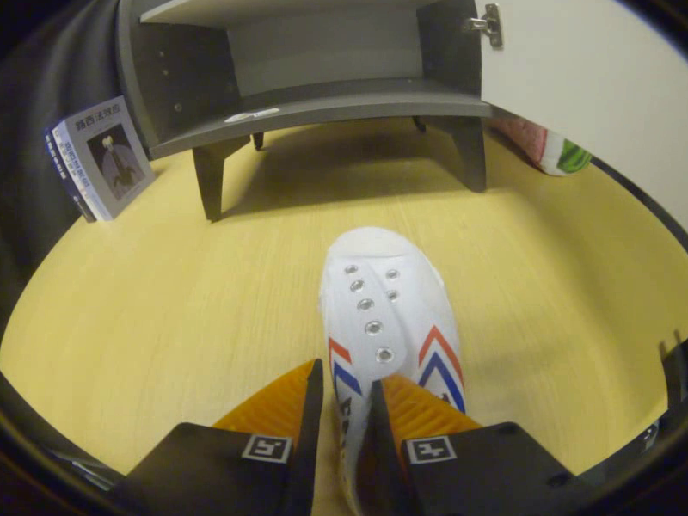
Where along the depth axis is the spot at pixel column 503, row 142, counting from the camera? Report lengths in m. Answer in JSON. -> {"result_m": 0.423}
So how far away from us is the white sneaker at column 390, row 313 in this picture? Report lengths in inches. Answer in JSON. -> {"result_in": 5.9}
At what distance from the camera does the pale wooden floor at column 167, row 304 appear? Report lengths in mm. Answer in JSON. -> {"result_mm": 236}
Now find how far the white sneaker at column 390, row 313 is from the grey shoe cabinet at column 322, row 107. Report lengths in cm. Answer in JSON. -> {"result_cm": 21.1}
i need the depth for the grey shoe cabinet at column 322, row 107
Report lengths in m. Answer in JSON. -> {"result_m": 0.223}
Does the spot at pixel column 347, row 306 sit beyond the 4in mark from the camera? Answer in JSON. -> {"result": true}
